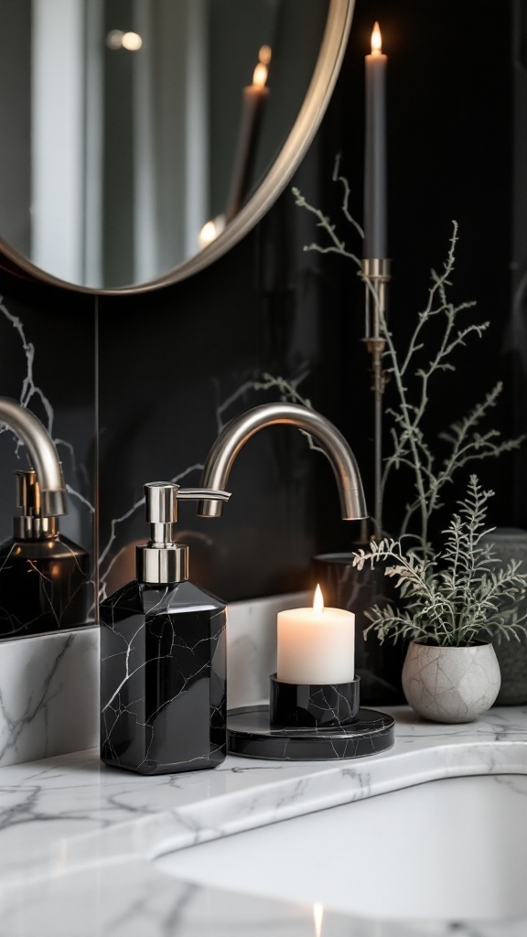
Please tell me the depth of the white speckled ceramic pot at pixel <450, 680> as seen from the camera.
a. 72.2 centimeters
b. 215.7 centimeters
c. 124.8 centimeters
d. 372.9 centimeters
c.
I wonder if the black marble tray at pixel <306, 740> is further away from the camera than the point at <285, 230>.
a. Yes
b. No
b.
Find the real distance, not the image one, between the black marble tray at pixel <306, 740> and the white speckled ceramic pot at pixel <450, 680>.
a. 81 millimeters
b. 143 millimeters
b.
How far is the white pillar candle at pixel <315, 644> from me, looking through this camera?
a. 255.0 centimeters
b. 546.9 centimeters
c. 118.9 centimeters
c.
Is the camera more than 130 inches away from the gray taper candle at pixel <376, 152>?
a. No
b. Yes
a.
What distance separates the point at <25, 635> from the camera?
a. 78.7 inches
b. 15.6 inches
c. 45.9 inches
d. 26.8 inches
c.
